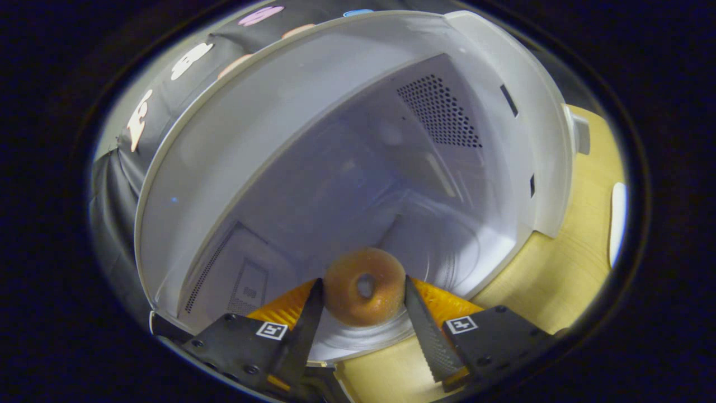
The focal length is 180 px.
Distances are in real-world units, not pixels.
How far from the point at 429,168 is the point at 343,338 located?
23.5cm

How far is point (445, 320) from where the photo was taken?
65 mm

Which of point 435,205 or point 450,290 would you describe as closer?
point 450,290

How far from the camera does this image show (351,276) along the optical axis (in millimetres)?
116

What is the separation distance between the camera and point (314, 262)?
289 mm

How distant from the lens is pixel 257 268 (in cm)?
25.3

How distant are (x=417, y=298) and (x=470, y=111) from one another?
13.0 cm

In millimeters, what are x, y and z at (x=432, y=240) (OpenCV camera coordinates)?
(82, 45, 187)

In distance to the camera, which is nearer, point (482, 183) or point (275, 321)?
point (275, 321)

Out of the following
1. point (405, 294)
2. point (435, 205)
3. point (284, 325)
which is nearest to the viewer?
point (284, 325)

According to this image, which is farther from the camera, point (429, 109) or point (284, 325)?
point (429, 109)

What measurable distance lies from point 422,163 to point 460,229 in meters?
0.093

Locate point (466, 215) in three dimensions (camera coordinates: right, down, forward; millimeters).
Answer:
(122, 13, 178)

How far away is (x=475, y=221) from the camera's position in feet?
0.546

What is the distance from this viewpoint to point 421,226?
0.698ft

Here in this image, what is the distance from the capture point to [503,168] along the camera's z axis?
0.267 ft

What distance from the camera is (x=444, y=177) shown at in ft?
0.539

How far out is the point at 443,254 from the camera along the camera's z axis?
6.50 inches

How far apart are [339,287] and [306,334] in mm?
48

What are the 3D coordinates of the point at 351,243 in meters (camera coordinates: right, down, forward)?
(-0.013, 0.065, 0.269)

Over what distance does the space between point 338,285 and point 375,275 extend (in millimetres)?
28

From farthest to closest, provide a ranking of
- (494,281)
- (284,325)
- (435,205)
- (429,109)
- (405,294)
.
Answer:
(435,205) > (494,281) > (405,294) > (429,109) > (284,325)

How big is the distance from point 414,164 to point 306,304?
191mm
